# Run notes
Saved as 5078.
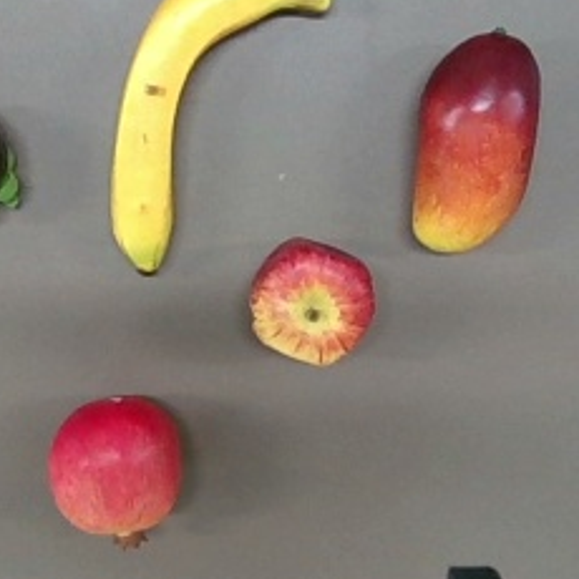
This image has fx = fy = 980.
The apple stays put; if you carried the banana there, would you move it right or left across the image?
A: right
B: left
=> A
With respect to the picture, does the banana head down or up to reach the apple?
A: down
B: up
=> A
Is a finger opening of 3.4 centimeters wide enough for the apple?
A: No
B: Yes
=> A
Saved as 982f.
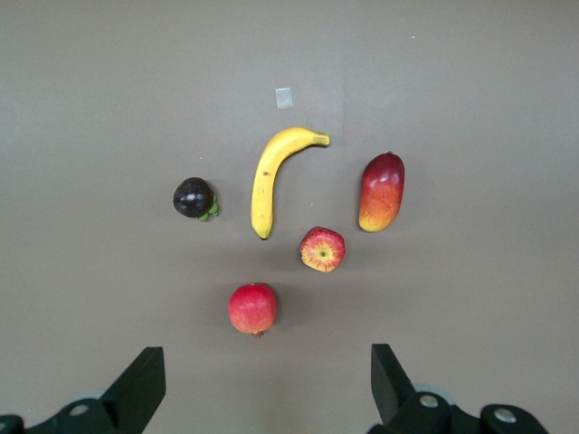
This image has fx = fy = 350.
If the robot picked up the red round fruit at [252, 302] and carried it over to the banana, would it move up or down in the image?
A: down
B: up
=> B
